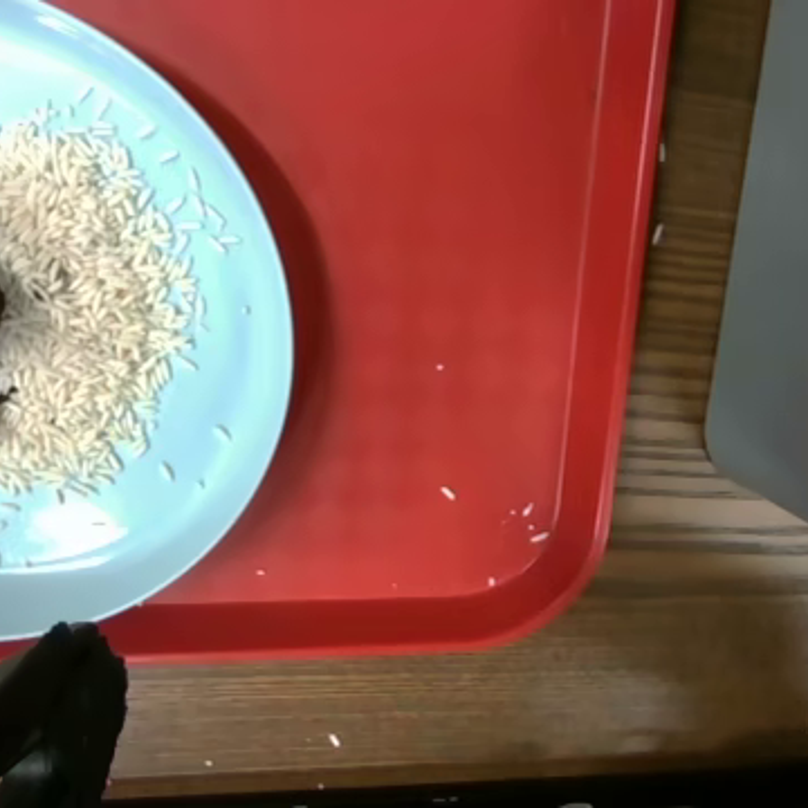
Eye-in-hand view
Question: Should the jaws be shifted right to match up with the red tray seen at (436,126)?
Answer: No.

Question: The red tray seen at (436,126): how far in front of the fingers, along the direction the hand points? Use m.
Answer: Something like 0.168 m.

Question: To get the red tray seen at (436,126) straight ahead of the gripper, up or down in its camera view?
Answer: That's a move up.

